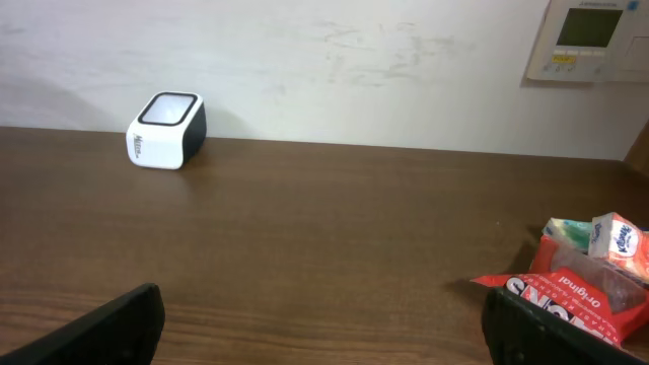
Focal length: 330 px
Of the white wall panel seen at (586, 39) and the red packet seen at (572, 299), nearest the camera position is the red packet.
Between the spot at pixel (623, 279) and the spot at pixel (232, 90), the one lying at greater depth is the spot at pixel (232, 90).
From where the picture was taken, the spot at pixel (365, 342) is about 27.3 centimeters away.
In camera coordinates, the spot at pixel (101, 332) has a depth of 6.9 centimeters.
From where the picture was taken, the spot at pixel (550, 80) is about 57.3 centimeters away.
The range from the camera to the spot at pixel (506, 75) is 57.6 centimeters.
